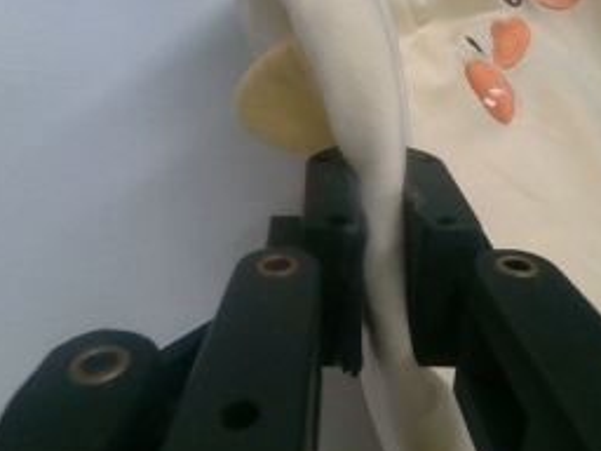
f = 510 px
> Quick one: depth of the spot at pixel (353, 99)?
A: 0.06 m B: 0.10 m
B
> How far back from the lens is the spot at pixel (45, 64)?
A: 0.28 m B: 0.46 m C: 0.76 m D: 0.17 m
D
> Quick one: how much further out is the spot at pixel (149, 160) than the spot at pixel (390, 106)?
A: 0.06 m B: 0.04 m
A
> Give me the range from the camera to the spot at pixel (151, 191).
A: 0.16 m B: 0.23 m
A
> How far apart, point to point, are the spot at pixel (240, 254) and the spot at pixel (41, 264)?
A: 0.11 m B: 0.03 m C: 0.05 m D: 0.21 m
C
